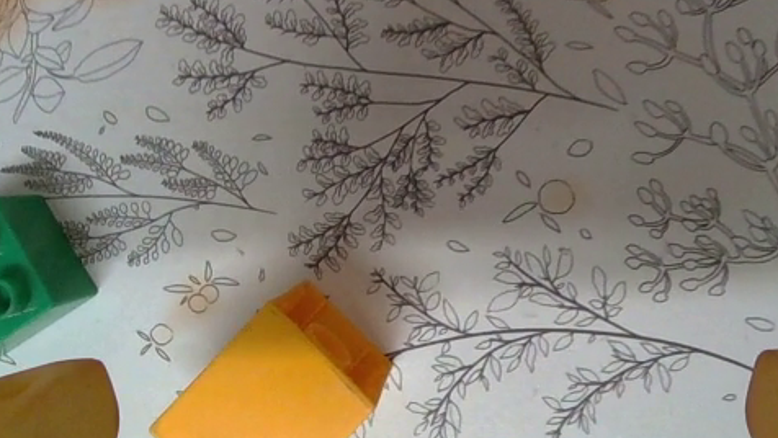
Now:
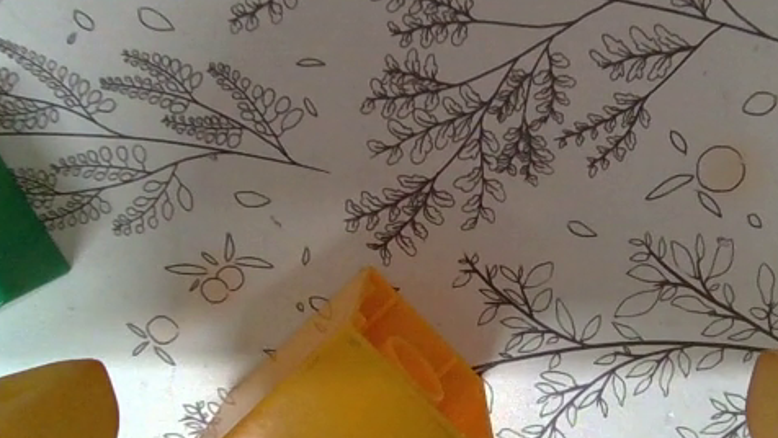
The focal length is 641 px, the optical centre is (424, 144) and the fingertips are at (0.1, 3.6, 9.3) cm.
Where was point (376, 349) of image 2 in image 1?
[290, 320]
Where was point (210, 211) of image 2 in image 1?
[194, 246]
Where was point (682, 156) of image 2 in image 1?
[527, 189]
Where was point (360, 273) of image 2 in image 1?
[299, 284]
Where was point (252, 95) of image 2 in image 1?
[222, 162]
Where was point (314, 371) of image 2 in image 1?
[248, 337]
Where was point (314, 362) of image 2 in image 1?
[246, 329]
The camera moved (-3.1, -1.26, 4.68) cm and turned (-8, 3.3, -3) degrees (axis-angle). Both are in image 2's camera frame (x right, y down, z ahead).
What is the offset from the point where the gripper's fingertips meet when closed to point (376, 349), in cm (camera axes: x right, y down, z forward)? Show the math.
In image 1: (290, 320)
Lens distortion: small
With the camera's turn undone = (290, 320) rotated by (8, -3.3, 3) degrees = (248, 220)
Shift in y = 220 - 349 = -129 px
Pixels from centre = 220 - 144 = 76 px
Depth = (focal length * move down - pixels from centre * move ahead) / shift = (641 * (-1.26) - 76 * 4.68) / (-129) = (-807.66 - 355.68) / (-129) = -1163.34 / (-129) = 9.0 cm
Right of the camera = (x - centre x) * depth / focal length = (376 - 424) * 9.0 / 641 = -0.7 cm
Down from the camera = (y - centre y) * depth / focal length = (349 - 144) * 9.0 / 641 = 2.9 cm
Offset = (right, down, depth) - fingertips = (-0.7, 2.9, 9.0) - (0.1, 3.6, 9.3) = (-0.8, -0.7, -0.3) cm
Between the fingers? yes
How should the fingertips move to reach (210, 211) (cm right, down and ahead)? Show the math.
In image 1: (194, 246)
Lens distortion: small
With the camera's turn undone = (194, 246) rotated by (8, -3.3, 3) degrees = (151, 144)
Shift in y = 144 - 211 = -67 px
Pixels from centre = 144 - 144 = 0 px
Depth = (focal length * move down - pixels from centre * move ahead) / shift = (641 * (-1.26) - 0 * 4.68) / (-67) = (-807.66 - 0) / (-67) = -807.66 / (-67) = 12.1 cm
Right of the camera = (x - centre x) * depth / focal length = (210 - 424) * 12.1 / 641 = -4.0 cm
Down from the camera = (y - centre y) * depth / focal length = (211 - 144) * 12.1 / 641 = 1.3 cm
Offset = (right, down, depth) - fingertips = (-4.0, 1.3, 12.1) - (0.1, 3.6, 9.3) = (-4.1, -2.3, 2.8) cm
Between the fingers? no
